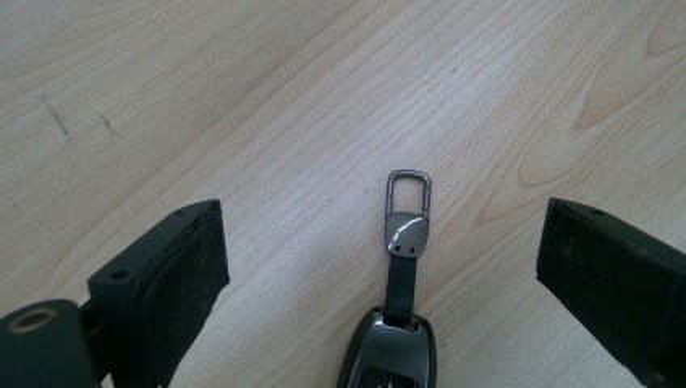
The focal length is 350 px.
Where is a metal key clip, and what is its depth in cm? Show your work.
Location: (406, 223)
Edge pixels: (404, 256), (410, 170)
Span in pixels = sqrt((410 - 404)^2 + (256 - 170)^2) = 86 px
Real span: about 4.2 cm
Distance from the camera = focal length * real span / span in pixels = 350 * 4.2 / 86 = 17.1 cm
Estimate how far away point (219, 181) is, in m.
0.182
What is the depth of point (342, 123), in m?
0.184
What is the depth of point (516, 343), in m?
0.161
